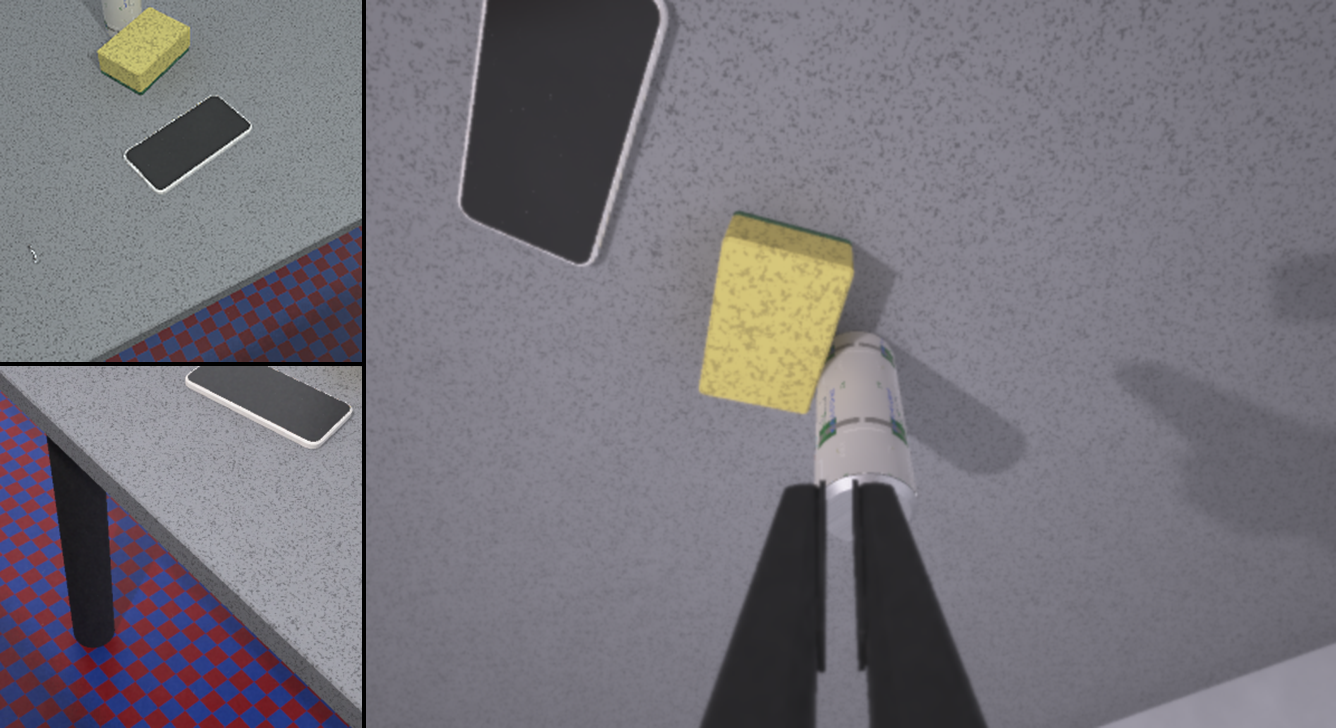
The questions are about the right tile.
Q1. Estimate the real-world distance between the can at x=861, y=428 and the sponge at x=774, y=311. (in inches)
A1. 3.3 inches

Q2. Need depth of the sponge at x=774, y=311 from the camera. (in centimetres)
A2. 29.9 centimetres

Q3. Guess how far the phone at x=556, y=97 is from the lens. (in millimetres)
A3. 259 millimetres

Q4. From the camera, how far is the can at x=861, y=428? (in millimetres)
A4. 275 millimetres

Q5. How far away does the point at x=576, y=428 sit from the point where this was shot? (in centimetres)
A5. 40.1 centimetres

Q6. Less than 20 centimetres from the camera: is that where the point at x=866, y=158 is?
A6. no

